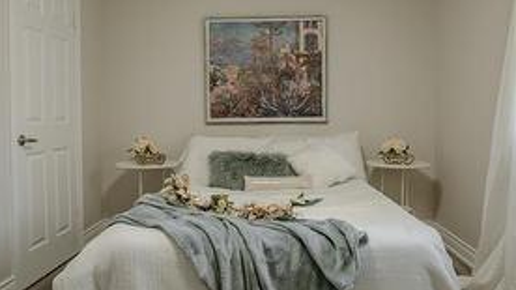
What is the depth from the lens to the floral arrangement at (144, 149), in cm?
367.6
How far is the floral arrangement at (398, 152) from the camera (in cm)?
363.3
